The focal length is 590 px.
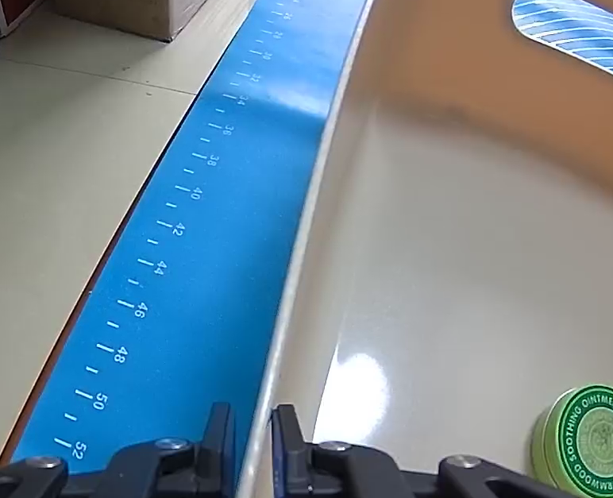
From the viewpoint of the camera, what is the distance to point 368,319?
0.23 meters

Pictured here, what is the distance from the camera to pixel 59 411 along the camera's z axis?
7.64 inches

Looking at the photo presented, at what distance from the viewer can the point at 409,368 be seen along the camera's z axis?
0.23m

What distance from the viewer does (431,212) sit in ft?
0.88

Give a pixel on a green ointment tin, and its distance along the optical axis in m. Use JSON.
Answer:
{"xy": [590, 445], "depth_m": 0.201}

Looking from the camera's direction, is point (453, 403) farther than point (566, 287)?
No

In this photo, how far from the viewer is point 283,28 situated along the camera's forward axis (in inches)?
12.69

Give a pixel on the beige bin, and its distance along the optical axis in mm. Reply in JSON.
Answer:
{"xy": [517, 203], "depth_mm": 280}

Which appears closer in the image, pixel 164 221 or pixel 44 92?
pixel 164 221

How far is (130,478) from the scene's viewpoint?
0.08m

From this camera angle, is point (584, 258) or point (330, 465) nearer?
point (330, 465)

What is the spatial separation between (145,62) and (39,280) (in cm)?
42.5

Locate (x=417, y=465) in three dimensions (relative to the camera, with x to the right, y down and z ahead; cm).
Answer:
(4.1, 7.8, 20.5)

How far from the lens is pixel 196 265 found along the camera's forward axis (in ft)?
0.77

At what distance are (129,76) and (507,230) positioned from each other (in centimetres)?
78.2

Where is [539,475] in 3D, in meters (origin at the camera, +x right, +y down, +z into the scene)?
(0.092, 0.086, 0.205)

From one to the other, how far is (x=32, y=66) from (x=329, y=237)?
85.0 cm

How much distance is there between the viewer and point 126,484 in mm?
81

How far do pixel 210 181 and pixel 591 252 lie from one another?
18.7cm
